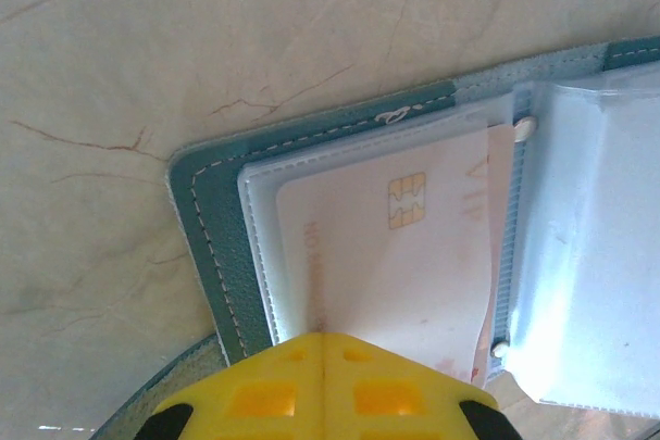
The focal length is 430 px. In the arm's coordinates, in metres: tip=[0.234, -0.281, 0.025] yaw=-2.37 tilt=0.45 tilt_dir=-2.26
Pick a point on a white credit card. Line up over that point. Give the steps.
White credit card: at (387, 237)
Spot straight below the gripper: (305, 329)
Gap right in the picture ≈ 0.014 m
Gap up in the picture ≈ 0.027 m
Picture right, in the arm's axes = (cos(yaw), sin(yaw)) = (cos(-2.37), sin(-2.37)) = (-0.717, -0.697)
Picture up, in the arm's axes = (-sin(yaw), cos(yaw)) = (0.697, -0.717)
Move = gap right × picture right + gap up × picture up = 0.014 × (-0.717, -0.697) + 0.027 × (0.697, -0.717) = (0.009, -0.029) m
New position = tip + move = (0.234, -0.281) + (0.009, -0.029) = (0.243, -0.310) m
Distance to move = √(0.009² + (-0.029)²) = 0.030 m
Lined up before moving (within 0.02 m)? 0.030 ≥ 0.02, so no
